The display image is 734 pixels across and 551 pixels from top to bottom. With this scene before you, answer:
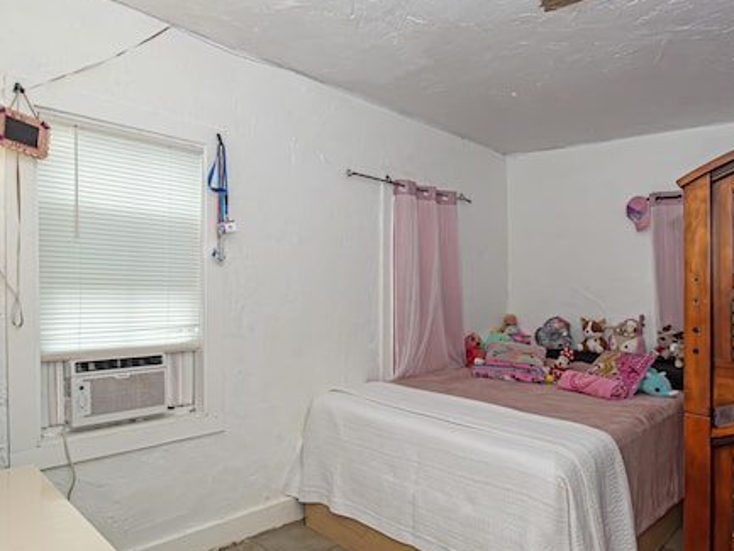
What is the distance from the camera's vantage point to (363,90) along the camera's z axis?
3115mm

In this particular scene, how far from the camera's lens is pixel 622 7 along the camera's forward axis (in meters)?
2.08

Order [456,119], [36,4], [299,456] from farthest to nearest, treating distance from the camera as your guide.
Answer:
1. [456,119]
2. [299,456]
3. [36,4]

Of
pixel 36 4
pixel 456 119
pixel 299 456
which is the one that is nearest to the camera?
pixel 36 4

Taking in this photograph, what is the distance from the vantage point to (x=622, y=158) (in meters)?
3.84

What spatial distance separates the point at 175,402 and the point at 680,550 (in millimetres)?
2661

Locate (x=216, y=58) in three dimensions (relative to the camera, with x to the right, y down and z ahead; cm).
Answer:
(-72, -105, 258)

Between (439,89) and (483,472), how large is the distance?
2132mm

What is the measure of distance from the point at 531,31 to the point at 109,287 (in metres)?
2.18

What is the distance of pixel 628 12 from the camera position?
211 cm

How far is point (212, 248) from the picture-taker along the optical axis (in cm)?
255

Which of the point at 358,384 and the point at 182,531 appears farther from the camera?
the point at 358,384

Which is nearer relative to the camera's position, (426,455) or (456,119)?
(426,455)

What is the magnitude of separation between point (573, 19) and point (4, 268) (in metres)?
2.49

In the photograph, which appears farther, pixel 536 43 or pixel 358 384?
pixel 358 384

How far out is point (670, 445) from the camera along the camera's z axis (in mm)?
2584

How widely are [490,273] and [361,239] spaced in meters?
1.51

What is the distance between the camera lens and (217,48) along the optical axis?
259 centimetres

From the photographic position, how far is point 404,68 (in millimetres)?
2760

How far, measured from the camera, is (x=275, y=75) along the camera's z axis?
111 inches

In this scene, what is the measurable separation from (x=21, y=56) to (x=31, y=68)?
0.05m

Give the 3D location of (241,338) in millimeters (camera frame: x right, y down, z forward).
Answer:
(-629, 322, 2634)

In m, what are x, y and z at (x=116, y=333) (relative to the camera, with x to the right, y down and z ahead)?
(-1.10, 0.26, 2.32)
